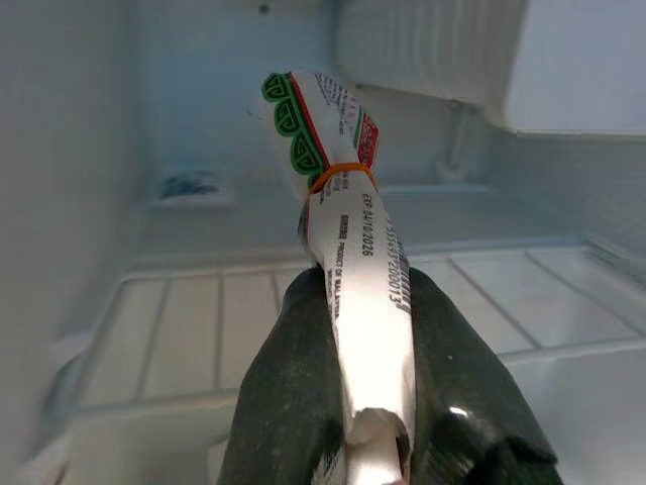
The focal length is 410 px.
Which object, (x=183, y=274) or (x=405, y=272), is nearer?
(x=405, y=272)

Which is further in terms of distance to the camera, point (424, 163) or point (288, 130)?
point (424, 163)

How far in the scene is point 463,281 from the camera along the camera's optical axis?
0.273 meters

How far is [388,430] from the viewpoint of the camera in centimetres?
5.9

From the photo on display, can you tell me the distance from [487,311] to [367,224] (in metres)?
0.192

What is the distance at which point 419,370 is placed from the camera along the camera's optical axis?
61 mm

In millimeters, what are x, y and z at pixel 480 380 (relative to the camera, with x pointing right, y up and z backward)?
(22, -20, -58)

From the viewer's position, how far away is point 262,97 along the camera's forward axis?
0.395ft

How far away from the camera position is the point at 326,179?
0.100 metres

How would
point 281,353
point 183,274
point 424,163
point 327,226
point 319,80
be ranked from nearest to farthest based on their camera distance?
point 281,353, point 327,226, point 319,80, point 183,274, point 424,163

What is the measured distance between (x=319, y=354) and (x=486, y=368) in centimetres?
2.5

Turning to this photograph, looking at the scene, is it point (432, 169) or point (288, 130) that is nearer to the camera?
point (288, 130)

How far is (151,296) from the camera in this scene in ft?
0.725

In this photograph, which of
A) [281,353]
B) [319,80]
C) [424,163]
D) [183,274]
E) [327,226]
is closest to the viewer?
[281,353]

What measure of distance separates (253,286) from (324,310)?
0.177 meters

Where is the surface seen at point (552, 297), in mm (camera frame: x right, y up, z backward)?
(147, -36, -265)

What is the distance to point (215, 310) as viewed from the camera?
0.707 feet

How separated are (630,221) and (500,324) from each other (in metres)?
0.140

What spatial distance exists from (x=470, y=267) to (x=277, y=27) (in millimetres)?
234

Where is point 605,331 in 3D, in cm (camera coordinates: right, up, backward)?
(16.4, -5.3, -23.9)

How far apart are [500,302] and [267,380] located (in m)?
0.229

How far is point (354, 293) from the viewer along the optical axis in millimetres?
67

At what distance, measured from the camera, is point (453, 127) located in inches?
14.69
